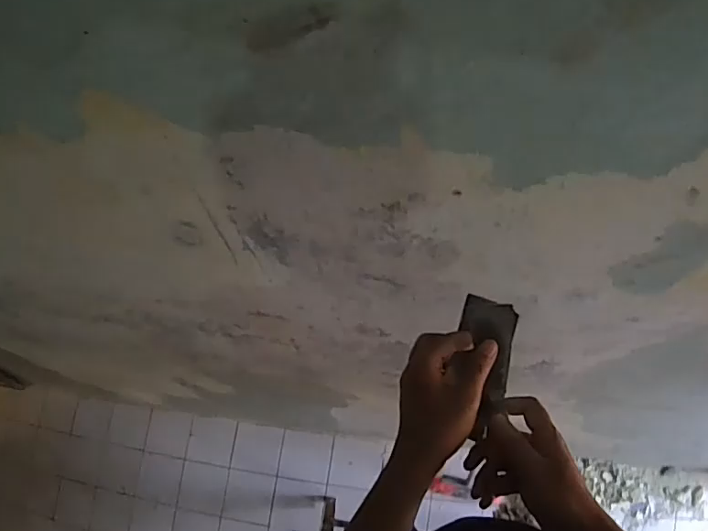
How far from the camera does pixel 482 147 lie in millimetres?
601

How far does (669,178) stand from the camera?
56.1cm

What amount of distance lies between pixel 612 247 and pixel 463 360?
0.332m

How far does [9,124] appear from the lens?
0.659 m

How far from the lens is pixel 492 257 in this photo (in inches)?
32.08

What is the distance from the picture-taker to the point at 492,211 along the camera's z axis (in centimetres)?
70.2

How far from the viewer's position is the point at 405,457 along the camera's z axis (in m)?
0.467

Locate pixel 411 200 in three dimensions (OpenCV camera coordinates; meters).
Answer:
(0.072, -0.084, 0.716)

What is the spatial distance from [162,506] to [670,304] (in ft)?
7.136

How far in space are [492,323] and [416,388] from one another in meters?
0.098

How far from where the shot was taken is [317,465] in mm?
2168

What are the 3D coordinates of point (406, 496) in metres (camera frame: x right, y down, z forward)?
(0.046, 0.200, 0.459)

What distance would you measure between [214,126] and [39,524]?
2.475 meters

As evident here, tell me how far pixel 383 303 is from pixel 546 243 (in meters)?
0.361

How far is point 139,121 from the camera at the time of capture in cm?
64.2

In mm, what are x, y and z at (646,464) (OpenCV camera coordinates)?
(1198, 779, 1973)

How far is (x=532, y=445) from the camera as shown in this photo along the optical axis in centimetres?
45.3
